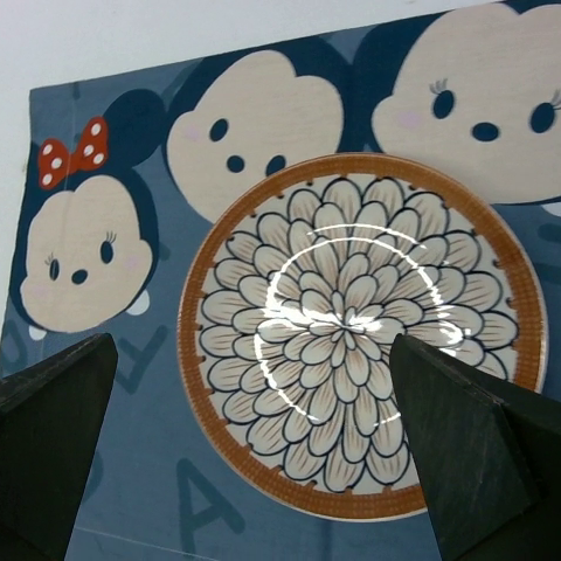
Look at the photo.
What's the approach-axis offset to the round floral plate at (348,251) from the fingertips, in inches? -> Around 4.8 inches forward.
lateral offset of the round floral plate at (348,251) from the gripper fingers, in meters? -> I'd say 0.061 meters right.
